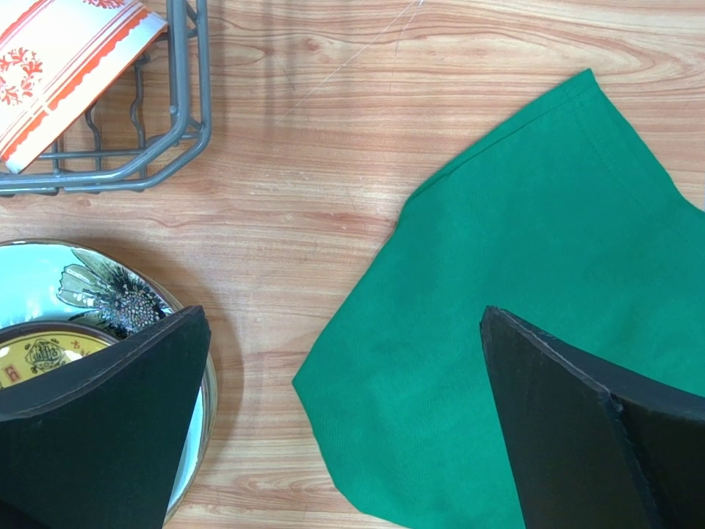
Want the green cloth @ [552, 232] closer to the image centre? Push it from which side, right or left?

right

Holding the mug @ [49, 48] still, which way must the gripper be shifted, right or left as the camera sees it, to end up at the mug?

left

